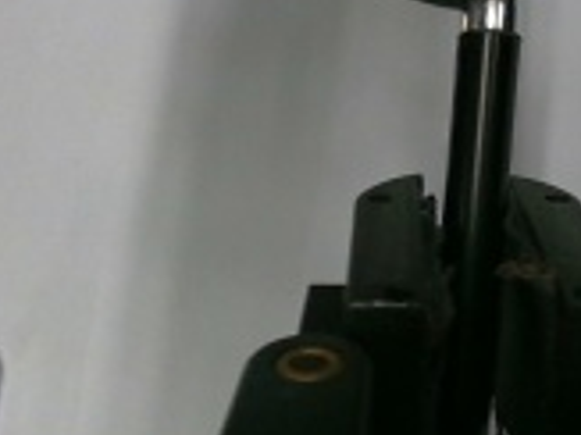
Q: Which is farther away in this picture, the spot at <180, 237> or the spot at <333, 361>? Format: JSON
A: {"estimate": "spot at <180, 237>"}
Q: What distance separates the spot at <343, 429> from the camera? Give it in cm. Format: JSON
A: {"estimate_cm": 6.2}
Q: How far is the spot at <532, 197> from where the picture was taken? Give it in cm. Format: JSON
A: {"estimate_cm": 9.1}
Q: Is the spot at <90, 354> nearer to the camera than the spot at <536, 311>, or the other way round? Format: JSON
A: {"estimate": "spot at <536, 311>"}
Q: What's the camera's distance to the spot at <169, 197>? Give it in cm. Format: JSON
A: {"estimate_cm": 21.1}
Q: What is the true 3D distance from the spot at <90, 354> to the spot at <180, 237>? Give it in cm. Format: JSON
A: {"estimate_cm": 4.3}
